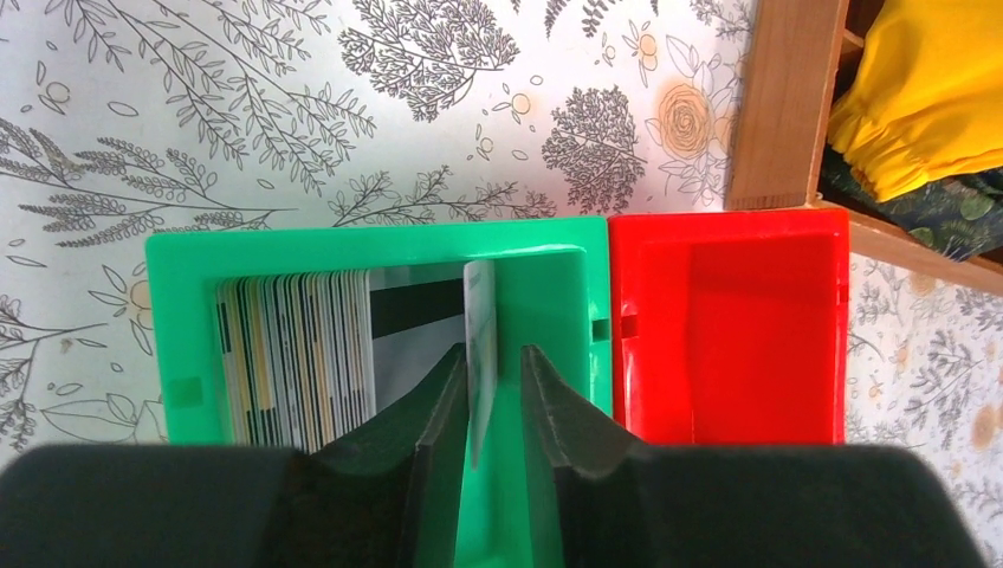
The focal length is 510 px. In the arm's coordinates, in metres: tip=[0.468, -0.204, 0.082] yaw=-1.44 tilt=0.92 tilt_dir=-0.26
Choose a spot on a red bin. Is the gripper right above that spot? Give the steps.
Red bin: pixel (729, 278)
Going straight down, the gripper lands at: (420, 325)
Gap right in the image ≈ 0.141 m
Gap up in the image ≈ 0.021 m
Image right, in the arm's axes = (cos(yaw), sin(yaw)) = (cos(-1.44), sin(-1.44)) = (0.130, -0.991)
Image up, in the arm's axes = (-sin(yaw), cos(yaw)) = (0.991, 0.130)
Move = gap right × image right + gap up × image up = 0.141 × (0.130, -0.991) + 0.021 × (0.991, 0.130) = (0.039, -0.137) m
New position = tip + move = (0.468, -0.204) + (0.039, -0.137) = (0.507, -0.341) m
Length of the move = √(0.039² + (-0.137)²) = 0.142 m
Lined up (within 0.02 m)? 0.142 ≥ 0.02, so no
